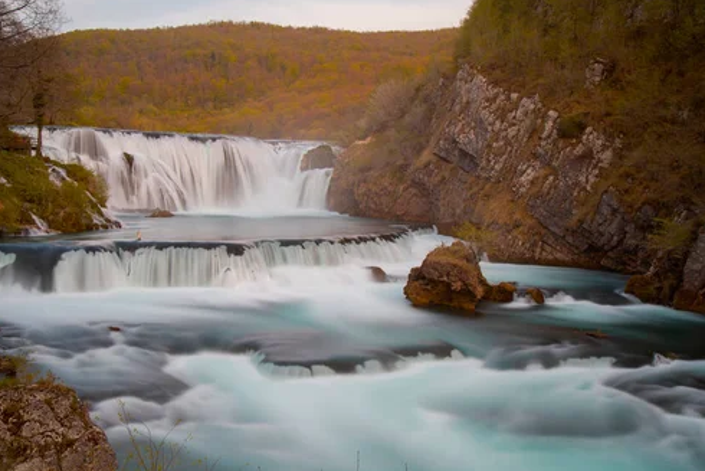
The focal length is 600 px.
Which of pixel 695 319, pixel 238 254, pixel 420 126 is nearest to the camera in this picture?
pixel 695 319

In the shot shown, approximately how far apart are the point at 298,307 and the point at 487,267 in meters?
7.62

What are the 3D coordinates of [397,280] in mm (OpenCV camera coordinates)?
(1354, 1333, 17889)

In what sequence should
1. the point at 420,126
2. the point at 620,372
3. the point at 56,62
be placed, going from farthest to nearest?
the point at 420,126 > the point at 56,62 > the point at 620,372

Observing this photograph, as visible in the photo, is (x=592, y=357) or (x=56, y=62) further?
(x=56, y=62)

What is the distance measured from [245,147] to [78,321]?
26.3m

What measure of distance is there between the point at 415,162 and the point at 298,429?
21.9 metres

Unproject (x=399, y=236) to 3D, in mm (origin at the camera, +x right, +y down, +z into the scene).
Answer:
(1692, 53, 21668)

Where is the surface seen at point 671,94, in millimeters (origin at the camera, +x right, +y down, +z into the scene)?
(9908, -4383, 18596)

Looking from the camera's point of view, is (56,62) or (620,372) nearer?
(620,372)

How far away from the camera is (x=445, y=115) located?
2805cm

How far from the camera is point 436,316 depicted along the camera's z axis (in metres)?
14.2

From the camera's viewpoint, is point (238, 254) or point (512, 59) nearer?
point (238, 254)

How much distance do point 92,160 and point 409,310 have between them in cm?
2255

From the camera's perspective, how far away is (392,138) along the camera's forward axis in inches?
1225

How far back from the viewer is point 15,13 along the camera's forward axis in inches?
363

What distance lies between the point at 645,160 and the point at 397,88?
57.4 ft

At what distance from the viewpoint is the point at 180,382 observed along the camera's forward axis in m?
9.94

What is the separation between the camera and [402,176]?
29897mm

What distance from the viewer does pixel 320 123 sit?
2598 inches

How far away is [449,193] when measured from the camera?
1035 inches

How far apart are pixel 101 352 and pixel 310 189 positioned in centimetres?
2573

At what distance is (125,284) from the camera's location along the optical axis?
15946 millimetres
